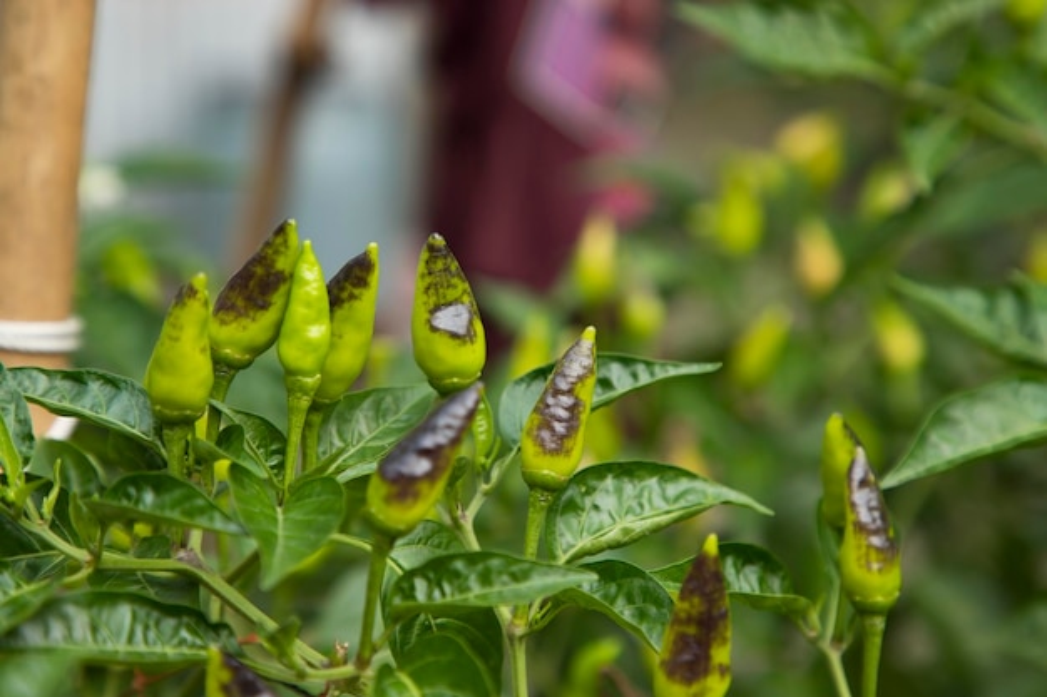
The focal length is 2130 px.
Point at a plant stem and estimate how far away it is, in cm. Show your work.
Location: (211, 585)
Edges: (106, 554), (326, 659)
Size in the image = sqrt((326 - 106)^2 + (659 - 554)^2) = 244 px
Real size: about 5.0 cm
Distance from the camera = focal length * real size / size in the image = 2130 * 5.0 / 244 = 43.6 cm
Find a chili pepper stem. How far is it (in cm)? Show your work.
Location: (372, 599)
Edges: (362, 669), (383, 534)
Size in the image = sqrt((383 - 362)^2 + (669 - 534)^2) = 137 px
Real size: about 2.7 cm
Distance from the camera = focal length * real size / size in the image = 2130 * 2.7 / 137 = 42.0 cm
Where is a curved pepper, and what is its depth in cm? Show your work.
Location: (868, 544)
Edges: (858, 447), (875, 612)
Size in the image = sqrt((875 - 858)^2 + (612 - 447)^2) = 166 px
Real size: about 3.5 cm
Distance from the camera = focal length * real size / size in the image = 2130 * 3.5 / 166 = 44.9 cm
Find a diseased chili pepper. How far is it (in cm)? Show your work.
Location: (303, 346)
Edges: (286, 490), (310, 243)
Size in the image = sqrt((310 - 286)^2 + (490 - 243)^2) = 248 px
Real size: about 5.1 cm
Distance from the camera = focal length * real size / size in the image = 2130 * 5.1 / 248 = 43.8 cm
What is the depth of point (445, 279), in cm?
44.2
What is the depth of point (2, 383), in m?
0.45
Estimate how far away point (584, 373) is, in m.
0.44
